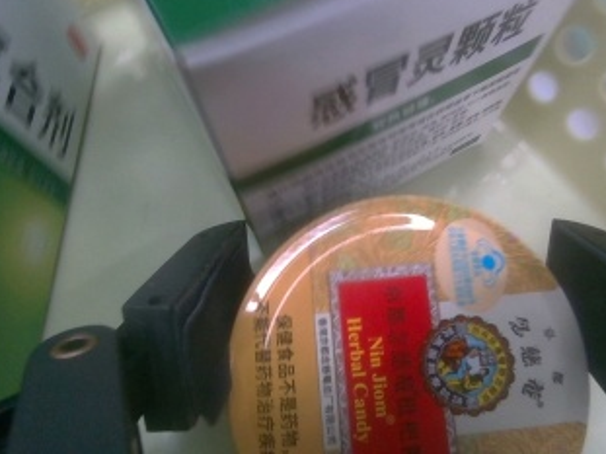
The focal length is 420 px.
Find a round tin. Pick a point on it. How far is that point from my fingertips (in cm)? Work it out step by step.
Where the fingertips would meet: at (395, 244), depth ≈ 11.2 cm
Round tin: at (406, 345), depth ≈ 7.2 cm
Forward = object depth - fingertip depth = 7.2 - 11.2 = -4.0 cm
Right of the fingertips ≈ -0.2 cm
Down from the fingertips ≈ 1.5 cm
Total distance = sqrt(forward^2 + right^2 + down^2) = sqrt((-4.0)^2 + (-0.2)^2 + 1.5^2) = 4.3 cm
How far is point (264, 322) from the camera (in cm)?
7.2
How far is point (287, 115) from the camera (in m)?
0.07
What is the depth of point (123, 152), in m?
0.12
